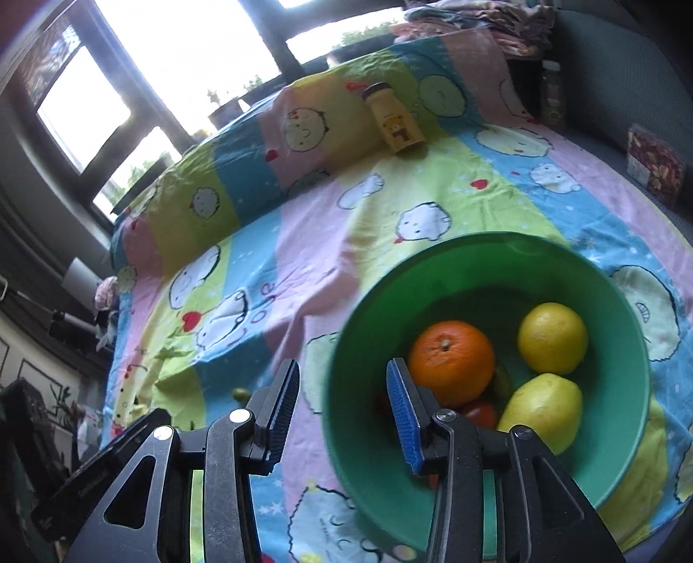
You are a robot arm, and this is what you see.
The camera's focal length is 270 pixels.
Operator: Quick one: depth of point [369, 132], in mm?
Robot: 444 millimeters
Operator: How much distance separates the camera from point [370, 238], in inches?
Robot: 12.7 inches
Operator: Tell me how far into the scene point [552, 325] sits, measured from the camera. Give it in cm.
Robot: 13.8 centimeters
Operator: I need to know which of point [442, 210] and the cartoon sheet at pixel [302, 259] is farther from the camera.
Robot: the cartoon sheet at pixel [302, 259]
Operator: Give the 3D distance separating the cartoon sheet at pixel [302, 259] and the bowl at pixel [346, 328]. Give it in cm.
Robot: 20.6 centimeters
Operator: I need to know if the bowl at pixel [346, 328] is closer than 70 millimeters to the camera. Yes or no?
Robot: no
